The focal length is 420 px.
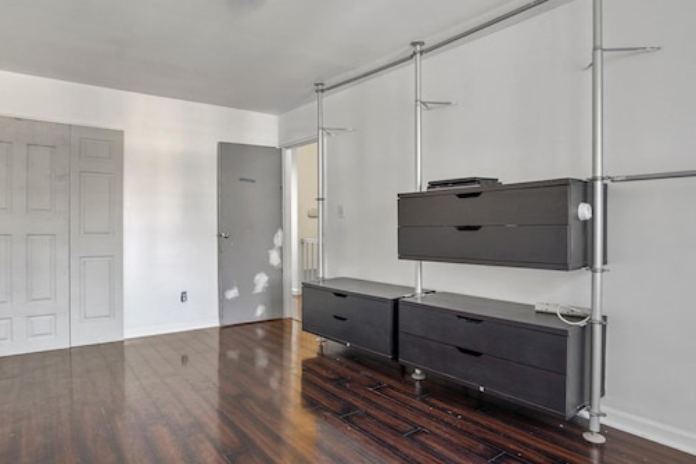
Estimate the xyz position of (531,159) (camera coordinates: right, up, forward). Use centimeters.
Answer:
(111, 44, 268)

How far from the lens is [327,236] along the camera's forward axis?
418 centimetres

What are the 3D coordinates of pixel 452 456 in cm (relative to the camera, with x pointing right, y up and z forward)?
(48, -105, 202)

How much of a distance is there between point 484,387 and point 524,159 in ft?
4.52

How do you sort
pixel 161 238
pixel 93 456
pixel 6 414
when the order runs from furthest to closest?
pixel 161 238 > pixel 6 414 > pixel 93 456

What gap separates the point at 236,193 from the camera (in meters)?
4.57

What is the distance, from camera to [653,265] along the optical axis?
7.21 feet

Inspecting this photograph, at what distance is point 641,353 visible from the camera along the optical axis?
2.24 metres

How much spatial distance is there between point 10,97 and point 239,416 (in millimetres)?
3271

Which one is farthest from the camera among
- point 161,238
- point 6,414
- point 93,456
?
point 161,238

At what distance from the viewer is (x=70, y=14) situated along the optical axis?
95.7 inches

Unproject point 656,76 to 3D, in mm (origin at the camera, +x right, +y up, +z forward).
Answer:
(1495, 758, 2182)

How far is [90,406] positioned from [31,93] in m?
2.73

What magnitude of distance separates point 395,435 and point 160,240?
3.04 meters

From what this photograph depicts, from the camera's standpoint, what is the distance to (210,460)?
6.25ft

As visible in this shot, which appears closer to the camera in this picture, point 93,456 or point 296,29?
point 93,456

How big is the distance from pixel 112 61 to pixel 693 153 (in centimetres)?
373

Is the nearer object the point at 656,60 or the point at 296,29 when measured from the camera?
the point at 656,60

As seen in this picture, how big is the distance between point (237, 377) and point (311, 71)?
2.48m

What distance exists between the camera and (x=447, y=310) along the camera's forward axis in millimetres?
2565

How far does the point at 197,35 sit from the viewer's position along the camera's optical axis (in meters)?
2.77

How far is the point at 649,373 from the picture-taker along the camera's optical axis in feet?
7.26

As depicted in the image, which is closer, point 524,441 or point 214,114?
point 524,441
